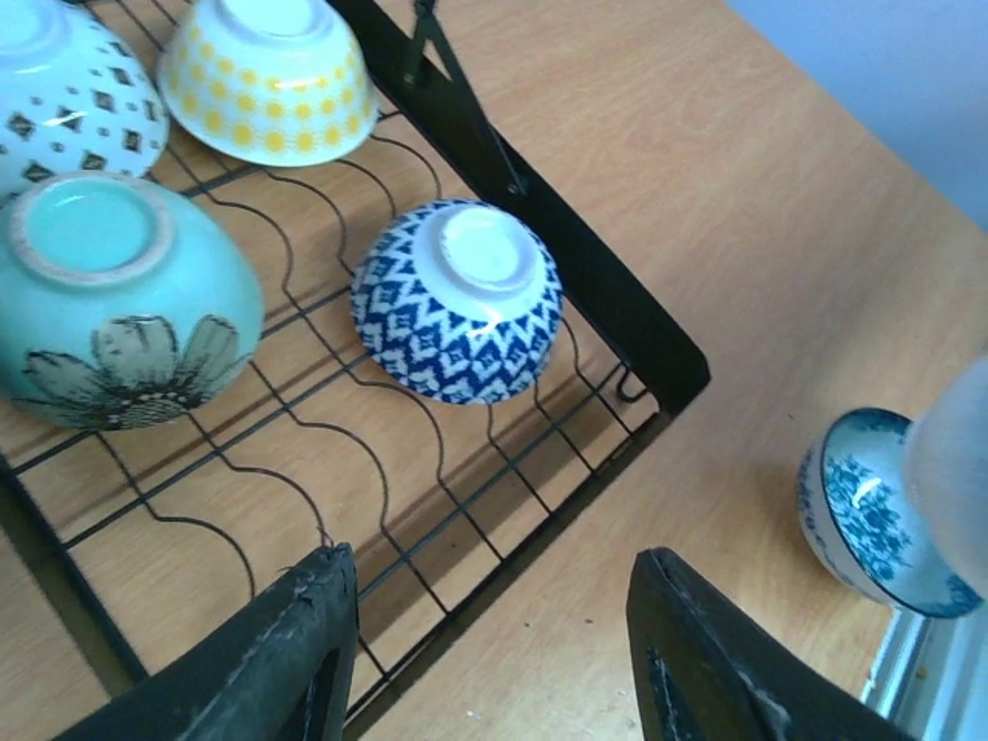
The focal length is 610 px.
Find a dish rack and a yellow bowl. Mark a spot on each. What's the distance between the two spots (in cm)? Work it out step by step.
Dish rack: at (148, 531), depth ≈ 26.4 cm
Yellow bowl: at (263, 77), depth ≈ 30.9 cm
Difference in the image plane ≈ 22.4 cm
Depth difference = 30.9 - 26.4 = 4.5 cm
Distance = sqrt(difference in the image plane^2 + depth difference^2) = sqrt(22.4^2 + 4.5^2) = 22.8 cm
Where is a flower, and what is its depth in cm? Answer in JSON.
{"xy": [142, 385], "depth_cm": 24.3}
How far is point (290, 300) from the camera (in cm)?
31.0
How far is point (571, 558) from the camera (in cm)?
32.1
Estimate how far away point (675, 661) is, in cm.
7.2
